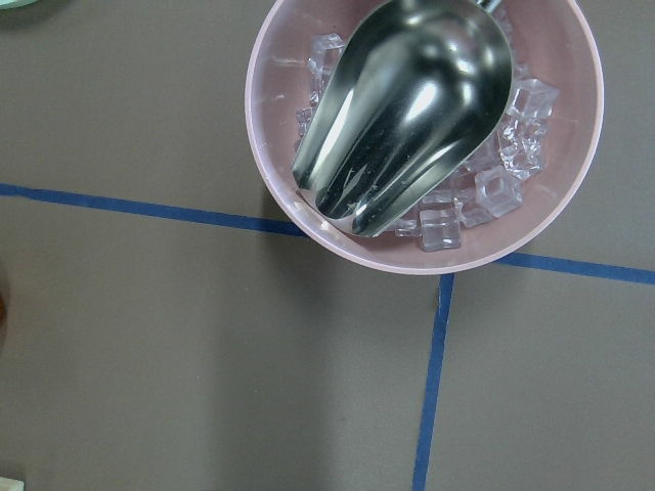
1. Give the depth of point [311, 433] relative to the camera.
Looking through the camera, point [311, 433] is about 0.363 m away.
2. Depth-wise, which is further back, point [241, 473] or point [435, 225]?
Comparing how far point [241, 473] and point [435, 225] are from the camera, the farther is point [241, 473].
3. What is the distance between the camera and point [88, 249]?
The depth of point [88, 249] is 0.378 m.
